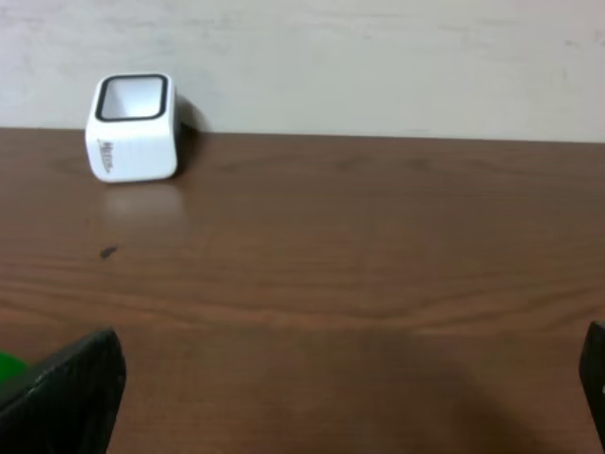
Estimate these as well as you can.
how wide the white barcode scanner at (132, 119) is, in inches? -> 3.5 inches
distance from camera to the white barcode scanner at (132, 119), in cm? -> 47.6 centimeters
